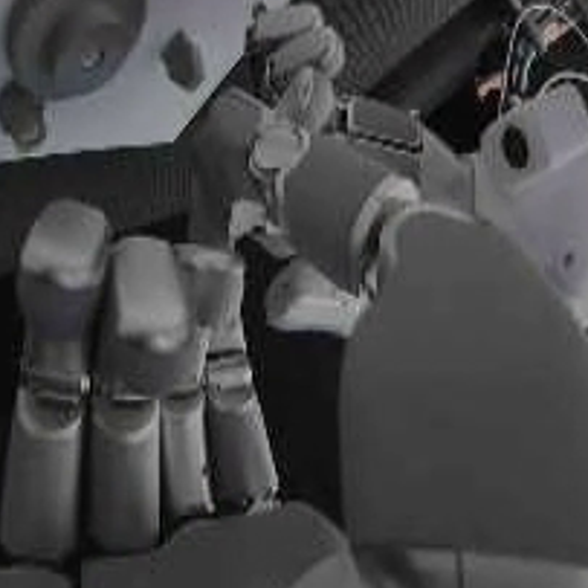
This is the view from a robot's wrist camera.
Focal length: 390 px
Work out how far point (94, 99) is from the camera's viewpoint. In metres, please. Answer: 0.187 metres
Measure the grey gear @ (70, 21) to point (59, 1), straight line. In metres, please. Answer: 0.008 metres
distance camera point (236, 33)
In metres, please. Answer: 0.232 metres
